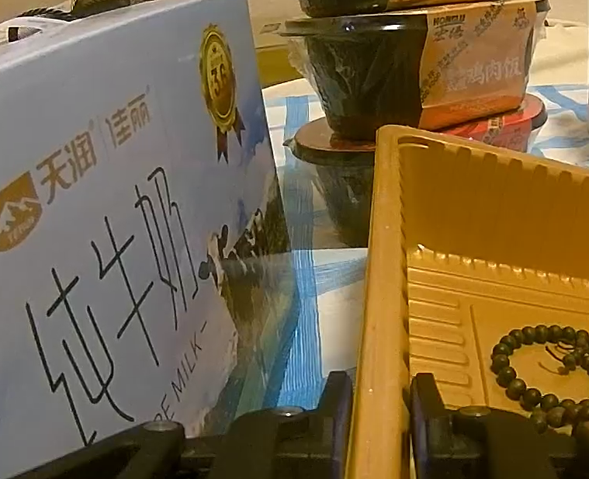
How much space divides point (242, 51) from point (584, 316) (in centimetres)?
24.3

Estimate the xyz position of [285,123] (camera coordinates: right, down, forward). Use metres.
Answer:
(-0.012, -0.142, 0.705)

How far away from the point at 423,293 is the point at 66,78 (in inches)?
8.97

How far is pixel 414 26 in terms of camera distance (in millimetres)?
343

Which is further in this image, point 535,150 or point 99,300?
point 535,150

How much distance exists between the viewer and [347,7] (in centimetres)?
35.1

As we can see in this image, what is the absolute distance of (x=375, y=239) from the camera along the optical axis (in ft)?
0.706

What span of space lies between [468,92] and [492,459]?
356 mm

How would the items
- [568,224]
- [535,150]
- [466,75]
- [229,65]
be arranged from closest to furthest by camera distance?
[229,65], [568,224], [466,75], [535,150]

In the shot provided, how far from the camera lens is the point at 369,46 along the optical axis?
1.164 ft

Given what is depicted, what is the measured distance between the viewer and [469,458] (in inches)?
3.60

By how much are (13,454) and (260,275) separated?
7.91 inches

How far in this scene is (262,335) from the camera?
0.292m

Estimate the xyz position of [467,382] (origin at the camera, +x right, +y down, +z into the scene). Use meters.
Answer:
(0.077, 0.065, 0.247)

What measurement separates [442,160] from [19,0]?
1.258 metres

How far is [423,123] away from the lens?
1.272 feet

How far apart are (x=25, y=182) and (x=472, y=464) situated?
10.8 centimetres

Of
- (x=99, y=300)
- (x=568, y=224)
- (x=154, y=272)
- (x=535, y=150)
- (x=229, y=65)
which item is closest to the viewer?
(x=99, y=300)

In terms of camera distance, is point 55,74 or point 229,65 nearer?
point 55,74

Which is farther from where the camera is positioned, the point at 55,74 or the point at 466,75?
the point at 466,75

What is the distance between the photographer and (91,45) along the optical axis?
0.489 feet

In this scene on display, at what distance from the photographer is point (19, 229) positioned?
11.8cm

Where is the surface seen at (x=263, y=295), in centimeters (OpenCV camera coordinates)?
(-1.6, 2.9, 30.2)
